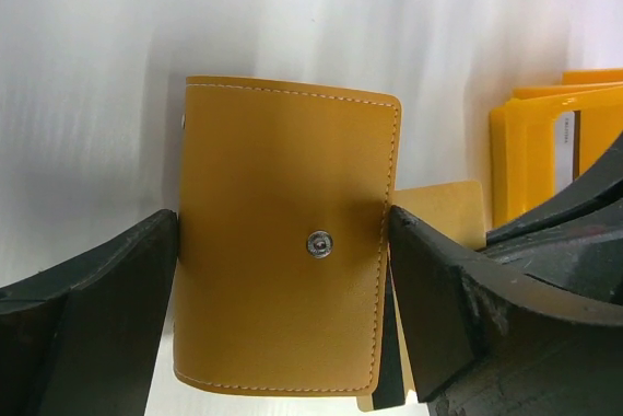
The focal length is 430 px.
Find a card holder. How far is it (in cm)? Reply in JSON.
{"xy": [289, 161], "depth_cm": 13.3}
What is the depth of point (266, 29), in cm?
18.0
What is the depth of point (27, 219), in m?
0.13
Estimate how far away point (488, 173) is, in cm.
31.0
